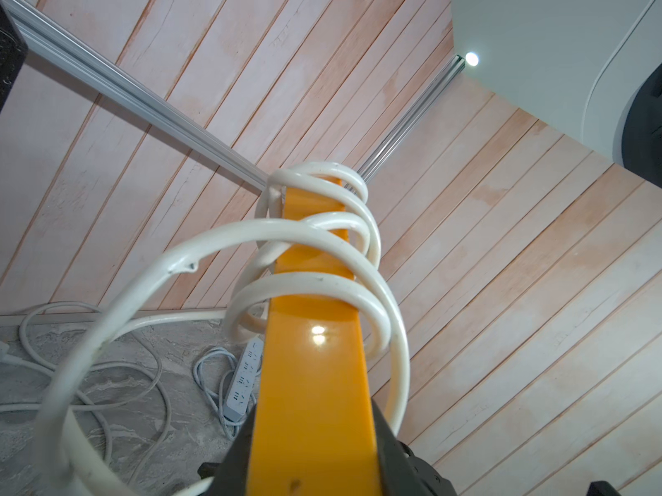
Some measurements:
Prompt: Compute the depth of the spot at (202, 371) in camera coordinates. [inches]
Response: The spot at (202, 371) sits about 21.9 inches away.

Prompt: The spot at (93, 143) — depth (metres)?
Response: That's 0.343 metres.

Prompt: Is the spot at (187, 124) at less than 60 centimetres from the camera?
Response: yes

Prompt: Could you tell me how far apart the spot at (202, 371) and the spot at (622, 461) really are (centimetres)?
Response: Around 88.3 centimetres.

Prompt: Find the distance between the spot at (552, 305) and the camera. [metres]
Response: Close to 0.682 metres.

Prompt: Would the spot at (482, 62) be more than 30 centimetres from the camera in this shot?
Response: yes

